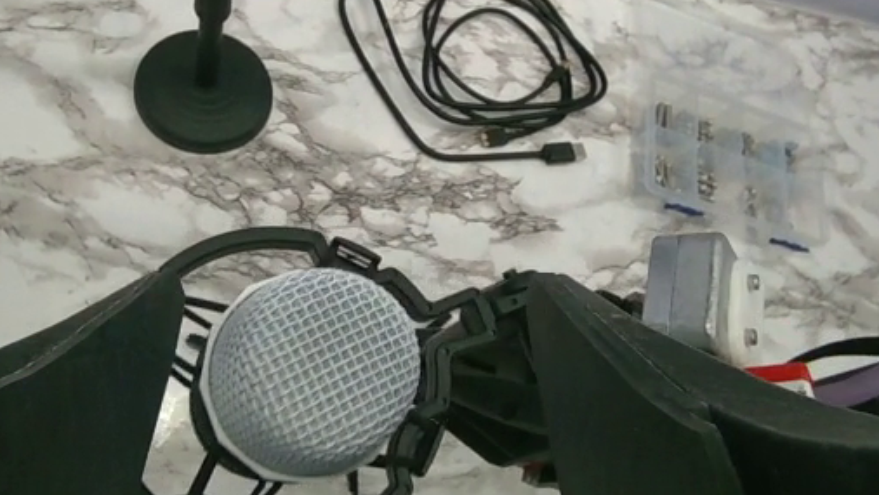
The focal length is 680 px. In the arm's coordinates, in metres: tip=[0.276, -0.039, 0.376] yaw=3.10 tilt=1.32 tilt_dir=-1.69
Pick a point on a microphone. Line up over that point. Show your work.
Microphone: at (311, 362)
Where the gripper would land: (229, 446)
Error right in the image ~ -0.009 m (as if seen from straight overhead; perspective puts the point's pixel right of the landing spot)
Error up in the image ~ -0.016 m (as if seen from straight overhead; perspective puts the point's pixel above the landing spot)
Image right, in the arm's axes = (cos(yaw), sin(yaw)) = (cos(3.10), sin(3.10)) = (-0.999, 0.042)
Image up, in the arm's axes = (-sin(yaw), cos(yaw)) = (-0.042, -0.999)
Move = error right * image right + error up * image up = -0.009 * (-0.999, 0.042) + (-0.016) * (-0.042, -0.999) = (0.010, 0.016) m
New position = tip + move = (0.276, -0.039) + (0.010, 0.016) = (0.286, -0.023) m
Length of the move = sqrt(0.010**2 + 0.016**2) = 0.019 m
Lined up to begin with (within 0.02 m)? 0.019 < 0.02, so yes
